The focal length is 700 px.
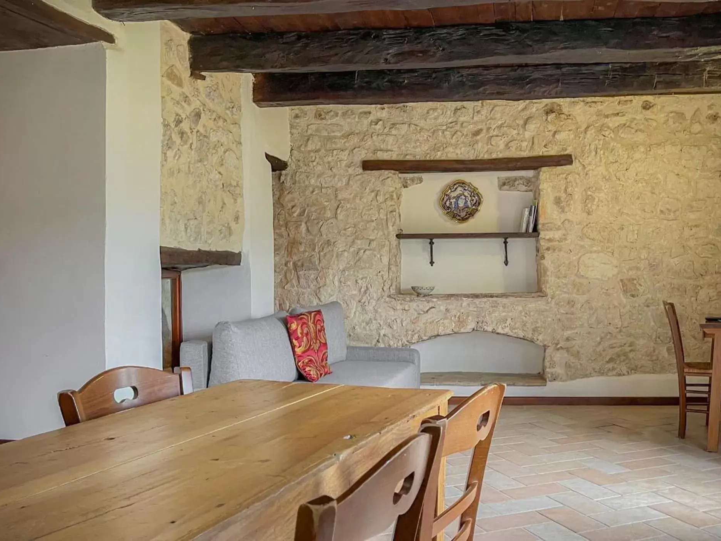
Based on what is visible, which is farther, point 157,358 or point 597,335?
point 597,335

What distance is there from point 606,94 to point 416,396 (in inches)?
137

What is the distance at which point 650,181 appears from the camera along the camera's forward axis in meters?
5.85

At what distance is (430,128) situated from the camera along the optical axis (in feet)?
20.4

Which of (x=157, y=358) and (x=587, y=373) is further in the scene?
(x=587, y=373)

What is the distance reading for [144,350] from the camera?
3876 mm

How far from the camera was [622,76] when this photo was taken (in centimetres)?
481

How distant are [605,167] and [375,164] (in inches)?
78.3

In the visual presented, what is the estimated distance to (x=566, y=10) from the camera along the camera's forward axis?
3897 mm

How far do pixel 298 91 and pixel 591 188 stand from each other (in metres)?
2.61

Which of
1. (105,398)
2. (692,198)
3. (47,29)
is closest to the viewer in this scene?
(105,398)

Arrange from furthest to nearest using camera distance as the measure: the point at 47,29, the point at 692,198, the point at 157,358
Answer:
the point at 692,198
the point at 157,358
the point at 47,29

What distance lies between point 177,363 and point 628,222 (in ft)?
12.6

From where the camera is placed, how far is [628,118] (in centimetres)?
587

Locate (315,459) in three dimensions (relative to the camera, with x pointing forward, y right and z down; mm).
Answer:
(1476, -94, 396)

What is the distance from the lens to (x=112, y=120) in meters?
3.58

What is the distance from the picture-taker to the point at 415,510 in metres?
1.13

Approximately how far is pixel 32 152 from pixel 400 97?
249 cm

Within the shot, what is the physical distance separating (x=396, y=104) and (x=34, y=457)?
5192mm

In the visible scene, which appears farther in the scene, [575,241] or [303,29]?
[575,241]

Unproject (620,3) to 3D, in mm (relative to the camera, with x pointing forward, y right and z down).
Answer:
(3745, 1409, -1445)

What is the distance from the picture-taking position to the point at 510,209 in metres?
6.34

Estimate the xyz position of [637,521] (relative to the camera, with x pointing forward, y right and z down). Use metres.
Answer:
(3.05, 1.22, 1.11)
